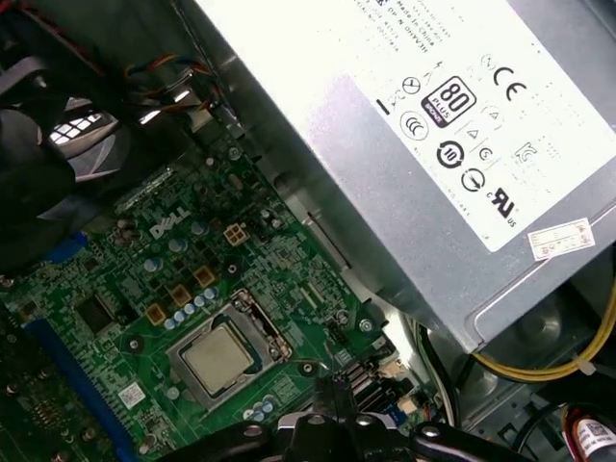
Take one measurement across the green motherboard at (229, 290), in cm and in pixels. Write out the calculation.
True span ≈ 16.0 cm
Endpoints: (98, 392), (306, 231)
Span in pixels = √((306 − 98)² + (392 − 231)²) = 263 px
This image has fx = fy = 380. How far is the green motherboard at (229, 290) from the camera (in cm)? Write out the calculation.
Depth = focal length × true span / span in pixels = 380 × 16.0 / 263 = 23.1 cm
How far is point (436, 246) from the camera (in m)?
0.092
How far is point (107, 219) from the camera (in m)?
0.232
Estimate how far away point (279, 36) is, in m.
0.094
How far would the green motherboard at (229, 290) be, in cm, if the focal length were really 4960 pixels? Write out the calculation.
Depth = focal length × true span / span in pixels = 4960 × 16.0 / 263 = 301.7 cm
